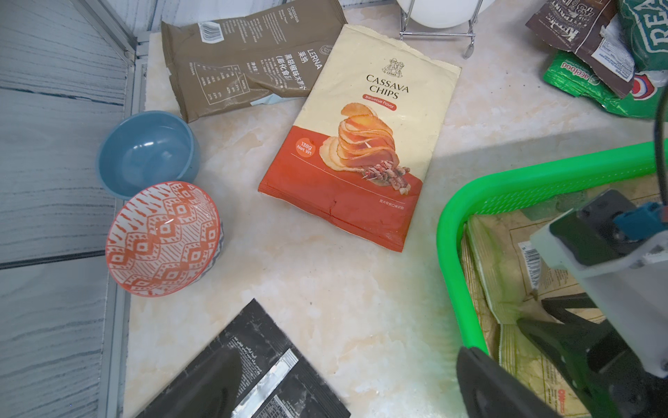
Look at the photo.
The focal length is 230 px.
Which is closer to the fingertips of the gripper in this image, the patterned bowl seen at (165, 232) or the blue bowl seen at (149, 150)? the patterned bowl
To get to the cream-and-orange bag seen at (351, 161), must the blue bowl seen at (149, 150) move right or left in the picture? right
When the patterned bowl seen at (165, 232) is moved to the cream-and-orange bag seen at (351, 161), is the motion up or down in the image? up
